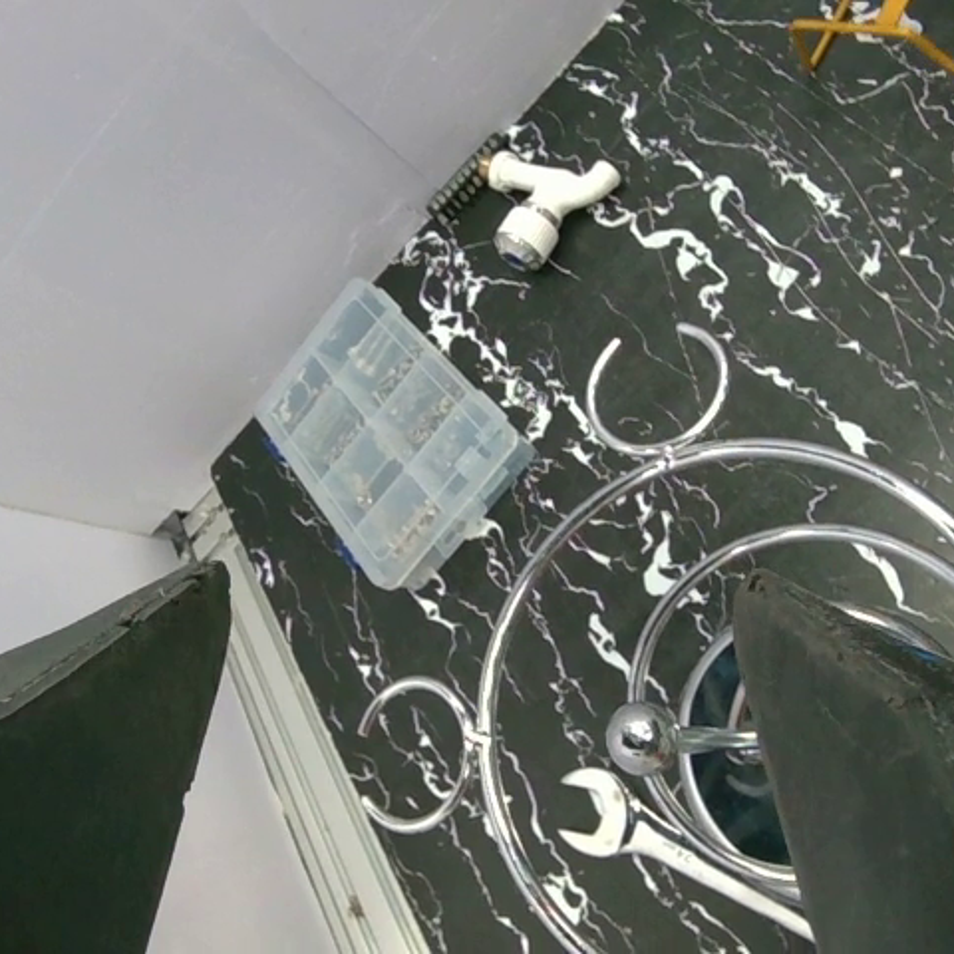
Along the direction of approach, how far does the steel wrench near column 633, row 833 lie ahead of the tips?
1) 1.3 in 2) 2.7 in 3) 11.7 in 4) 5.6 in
2)
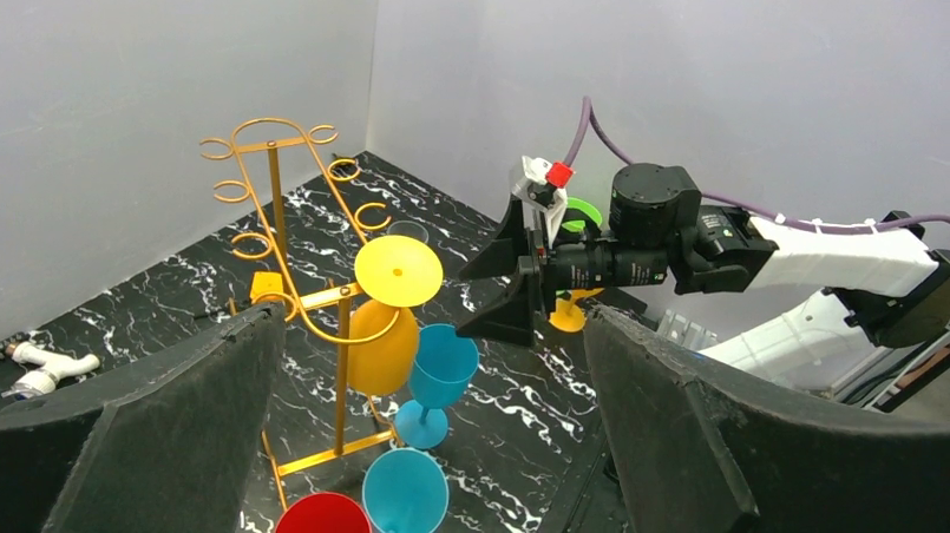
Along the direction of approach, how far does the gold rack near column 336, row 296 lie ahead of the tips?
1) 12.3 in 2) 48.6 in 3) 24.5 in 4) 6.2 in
4)
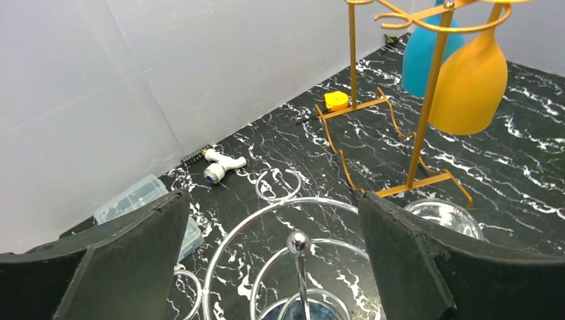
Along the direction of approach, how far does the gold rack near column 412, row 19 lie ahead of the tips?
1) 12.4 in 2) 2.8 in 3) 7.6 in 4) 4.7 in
3)
